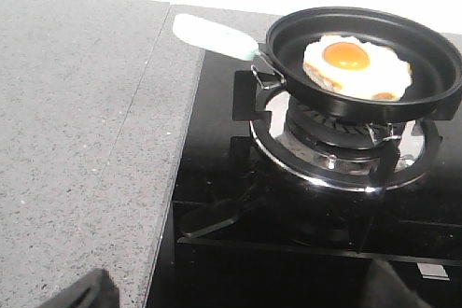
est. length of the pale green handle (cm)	6
